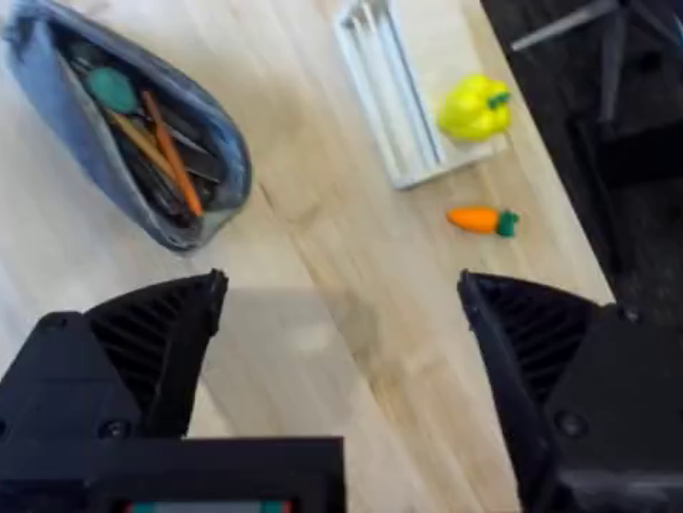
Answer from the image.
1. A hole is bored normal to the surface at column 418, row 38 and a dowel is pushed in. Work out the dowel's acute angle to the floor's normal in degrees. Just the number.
5
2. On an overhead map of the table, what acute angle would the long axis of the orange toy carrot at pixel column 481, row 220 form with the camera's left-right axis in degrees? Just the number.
8
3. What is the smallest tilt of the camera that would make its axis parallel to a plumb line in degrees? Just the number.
17
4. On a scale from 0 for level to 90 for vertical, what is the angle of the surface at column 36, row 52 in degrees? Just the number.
58
